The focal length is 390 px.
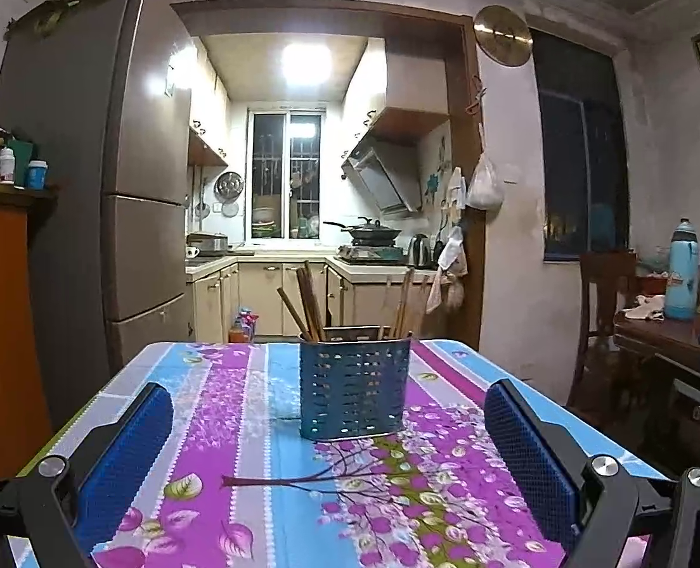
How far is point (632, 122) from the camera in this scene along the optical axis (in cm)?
185.9

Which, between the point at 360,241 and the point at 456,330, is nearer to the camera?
the point at 456,330

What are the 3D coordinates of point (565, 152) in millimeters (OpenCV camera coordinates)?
(1195, -702, 1822)

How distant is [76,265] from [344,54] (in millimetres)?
2433

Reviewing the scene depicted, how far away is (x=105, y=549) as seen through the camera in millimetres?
235

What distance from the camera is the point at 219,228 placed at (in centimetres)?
356.2

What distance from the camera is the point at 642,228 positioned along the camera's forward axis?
6.342 feet

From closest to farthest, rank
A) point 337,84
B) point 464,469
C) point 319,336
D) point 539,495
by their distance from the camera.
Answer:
point 539,495, point 464,469, point 319,336, point 337,84

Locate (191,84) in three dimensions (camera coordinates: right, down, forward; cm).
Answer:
(-61.8, -78.6, 130.3)

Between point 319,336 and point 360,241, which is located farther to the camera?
point 360,241

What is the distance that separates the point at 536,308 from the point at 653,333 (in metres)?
0.893

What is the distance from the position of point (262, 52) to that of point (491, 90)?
1705mm

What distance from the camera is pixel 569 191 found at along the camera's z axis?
6.065ft

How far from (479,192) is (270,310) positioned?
7.298ft

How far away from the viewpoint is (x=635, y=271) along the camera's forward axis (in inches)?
69.58

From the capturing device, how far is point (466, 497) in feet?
1.190

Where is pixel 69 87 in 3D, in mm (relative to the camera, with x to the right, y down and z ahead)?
(-816, -574, 817)

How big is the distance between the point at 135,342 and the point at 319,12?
161.8 cm

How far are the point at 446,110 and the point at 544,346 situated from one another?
1.344 meters

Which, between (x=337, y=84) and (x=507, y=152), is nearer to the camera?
(x=507, y=152)

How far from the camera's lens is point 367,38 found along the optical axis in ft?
7.404

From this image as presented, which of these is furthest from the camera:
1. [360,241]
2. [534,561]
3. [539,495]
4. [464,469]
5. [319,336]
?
[360,241]

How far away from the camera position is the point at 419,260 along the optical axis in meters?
2.269
